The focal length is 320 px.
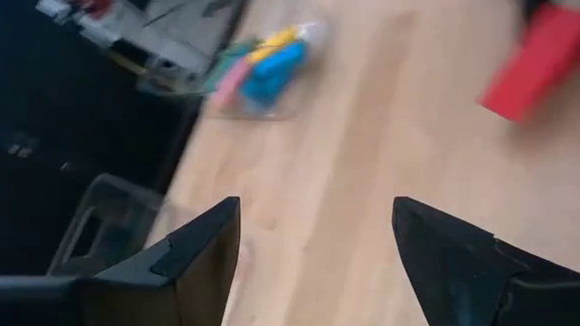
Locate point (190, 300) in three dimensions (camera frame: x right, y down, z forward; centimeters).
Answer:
(-2.1, 2.9, 6.7)

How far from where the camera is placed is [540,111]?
0.222m

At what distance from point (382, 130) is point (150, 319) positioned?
0.903ft

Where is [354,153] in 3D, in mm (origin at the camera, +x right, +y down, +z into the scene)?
(61, -9, 309)

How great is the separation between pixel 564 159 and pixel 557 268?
0.613 ft

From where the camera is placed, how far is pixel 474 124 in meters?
0.247

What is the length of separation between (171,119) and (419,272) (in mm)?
531

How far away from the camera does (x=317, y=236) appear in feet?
0.976

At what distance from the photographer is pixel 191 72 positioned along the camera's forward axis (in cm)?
53.7

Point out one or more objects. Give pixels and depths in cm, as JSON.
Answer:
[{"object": "red block", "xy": [540, 51], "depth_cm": 19.3}]

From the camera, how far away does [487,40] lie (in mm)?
267

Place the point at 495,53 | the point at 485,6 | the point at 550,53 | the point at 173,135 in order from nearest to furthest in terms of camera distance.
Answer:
1. the point at 550,53
2. the point at 495,53
3. the point at 485,6
4. the point at 173,135

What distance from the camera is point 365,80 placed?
13.29 inches

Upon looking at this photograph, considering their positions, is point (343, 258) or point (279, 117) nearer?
point (343, 258)

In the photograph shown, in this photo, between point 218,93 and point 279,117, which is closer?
point 279,117

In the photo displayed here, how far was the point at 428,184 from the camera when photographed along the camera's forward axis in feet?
0.826

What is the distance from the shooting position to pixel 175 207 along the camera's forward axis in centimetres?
47.7

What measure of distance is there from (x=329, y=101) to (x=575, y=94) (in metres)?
0.207
